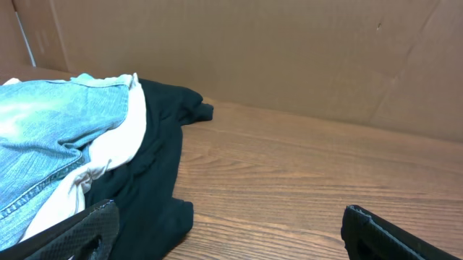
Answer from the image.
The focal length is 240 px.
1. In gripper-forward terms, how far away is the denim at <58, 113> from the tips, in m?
Close to 0.245 m.
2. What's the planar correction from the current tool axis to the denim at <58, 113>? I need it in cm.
The sideways and vertical offset from the gripper's axis to the denim at <58, 113> is 25.4 cm to the left and 5.4 cm down.
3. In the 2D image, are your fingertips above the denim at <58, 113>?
No.
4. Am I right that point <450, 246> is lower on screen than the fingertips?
Yes.
